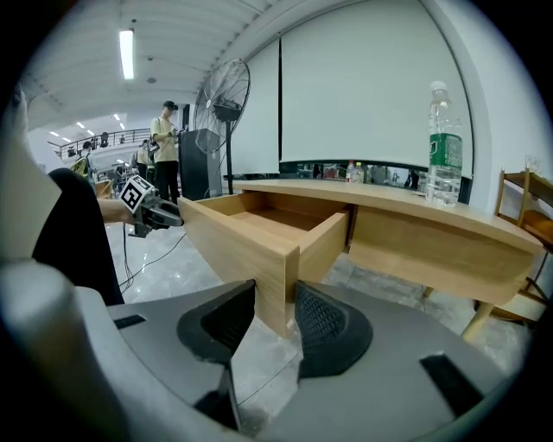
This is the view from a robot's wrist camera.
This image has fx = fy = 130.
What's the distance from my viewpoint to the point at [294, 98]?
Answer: Around 106.2cm.
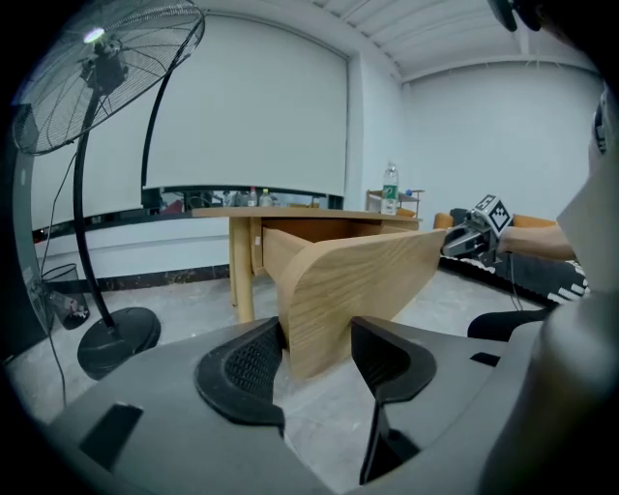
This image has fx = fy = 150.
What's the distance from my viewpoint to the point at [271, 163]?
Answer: Around 102.8cm.
